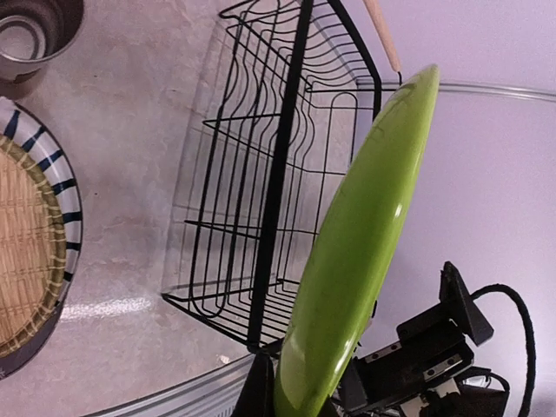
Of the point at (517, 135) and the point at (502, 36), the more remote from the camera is the point at (517, 135).
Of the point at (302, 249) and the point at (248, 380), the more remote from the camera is the point at (302, 249).
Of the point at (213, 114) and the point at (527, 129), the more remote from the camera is the point at (527, 129).
